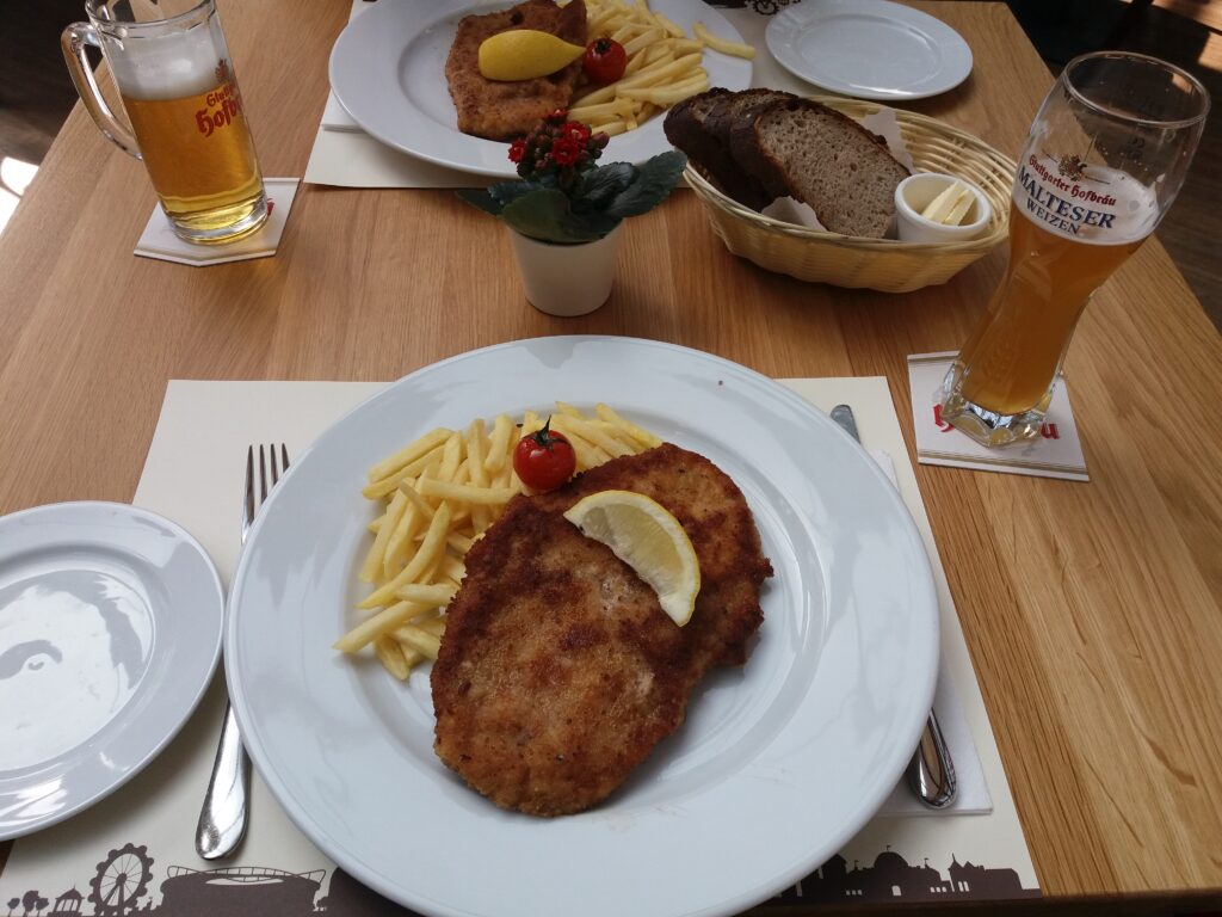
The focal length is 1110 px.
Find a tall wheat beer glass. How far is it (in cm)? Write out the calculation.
Position in the image: (1074, 227)
Opposite edges: (971, 437), (1152, 59)
Size in pixels = sqrt((1152 - 971)^2 + (437 - 59)^2) = 419 px
Actual size ≈ 20.1 cm
Distance from the camera = focal length * actual size / size in pixels = 1110 * 20.1 / 419 = 53.2 cm
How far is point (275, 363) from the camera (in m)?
0.646
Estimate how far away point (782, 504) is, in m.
0.559
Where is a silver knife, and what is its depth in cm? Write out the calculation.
Position in the image: (933, 746)
Opposite edges: (843, 405), (940, 805)
Size in pixels = sqrt((940 - 843)^2 + (805 - 405)^2) = 412 px
Actual size ≈ 17.6 cm
Distance from the camera = focal length * actual size / size in pixels = 1110 * 17.6 / 412 = 47.4 cm
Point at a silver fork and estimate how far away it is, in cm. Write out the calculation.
Position in the image: (229, 751)
Opposite edges: (217, 857), (269, 447)
Size in pixels = sqrt((269 - 217)^2 + (857 - 447)^2) = 413 px
Actual size ≈ 17.2 cm
Distance from the camera = focal length * actual size / size in pixels = 1110 * 17.2 / 413 = 46.2 cm
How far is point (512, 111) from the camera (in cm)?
78.1
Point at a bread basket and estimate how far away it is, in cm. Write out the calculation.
Position in the image: (862, 251)
Opposite edges: (727, 246), (1011, 185)
Size in pixels = sqrt((1011 - 727)^2 + (246 - 185)^2) = 290 px
Actual size ≈ 17.3 cm
Distance from the camera = focal length * actual size / size in pixels = 1110 * 17.3 / 290 = 66.2 cm
